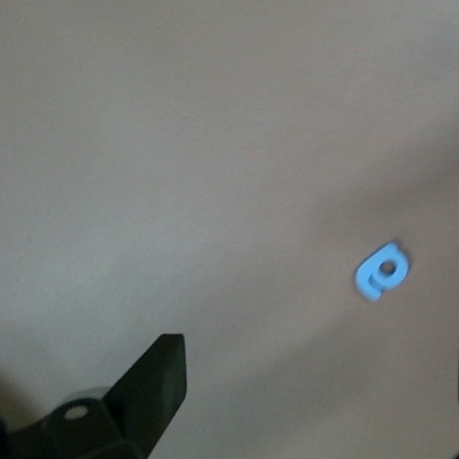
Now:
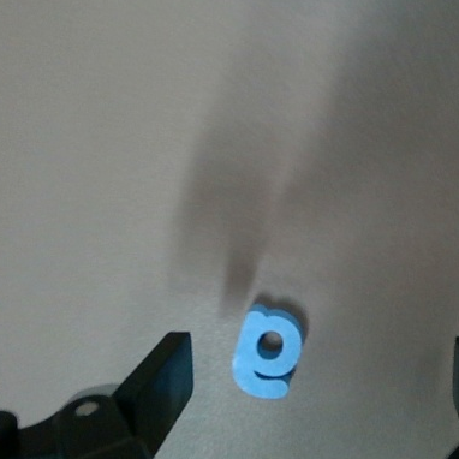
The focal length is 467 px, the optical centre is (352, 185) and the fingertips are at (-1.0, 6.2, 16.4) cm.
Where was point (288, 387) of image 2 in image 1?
[387, 298]
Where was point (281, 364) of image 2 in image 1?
[388, 283]
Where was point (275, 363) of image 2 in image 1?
[385, 280]
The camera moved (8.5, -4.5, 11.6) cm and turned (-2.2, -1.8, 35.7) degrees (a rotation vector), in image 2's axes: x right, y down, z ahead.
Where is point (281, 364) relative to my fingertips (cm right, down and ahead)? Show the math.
Same point in image 1: (388, 283)
Lens distortion: small
With the camera's turn undone = (388, 283) rotated by (2.2, 1.8, -35.7) degrees = (447, 222)
Shift in x = 447 - 281 = 166 px
Pixels from centre = 447 - 352 = 95 px
Depth = (focal length × move right - pixels from centre × move ahead) / shift = (467 × 8.5 - 95 × 11.6) / 166 = (3969.5 - 1102) / 166 = 2867.5 / 166 = 17.3 cm
Right of the camera = (x - centre x) × depth / focal length = (281 - 352) × 17.3 / 467 = -2.6 cm
Down from the camera = (y - centre y) × depth / focal length = (364 - 185) × 17.3 / 467 = 6.6 cm
From the fingertips = (right, down, depth) - fingertips = (-2.6, 6.6, 17.3) - (-1.0, 6.2, 16.4) = (-1.6, 0.4, 0.9) cm
Would the fingertips close on that exact spot? maybe
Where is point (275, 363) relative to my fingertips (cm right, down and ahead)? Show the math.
Same point in image 1: (385, 280)
Lens distortion: small
With the camera's turn undone = (385, 280) rotated by (2.2, 1.8, -35.7) degrees = (442, 222)
Shift in x = 442 - 275 = 167 px
Pixels from centre = 442 - 352 = 90 px
Depth = (focal length × move right - pixels from centre × move ahead) / shift = (467 × 8.5 - 90 × 11.6) / 167 = (3969.5 - 1044) / 167 = 2925.5 / 167 = 17.5 cm
Right of the camera = (x - centre x) × depth / focal length = (275 - 352) × 17.5 / 467 = -2.9 cm
Down from the camera = (y - centre y) × depth / focal length = (363 - 185) × 17.5 / 467 = 6.7 cm
From the fingertips = (right, down, depth) - fingertips = (-2.9, 6.7, 17.5) - (-1.0, 6.2, 16.4) = (-1.9, 0.5, 1.1) cm
Would the fingertips close on that exact spot? maybe
